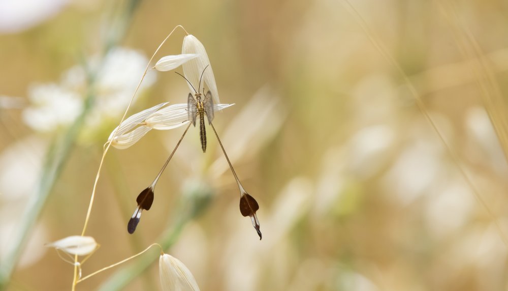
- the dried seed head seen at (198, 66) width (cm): 0.8
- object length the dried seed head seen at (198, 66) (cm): 2.2
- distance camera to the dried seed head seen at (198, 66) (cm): 19.6
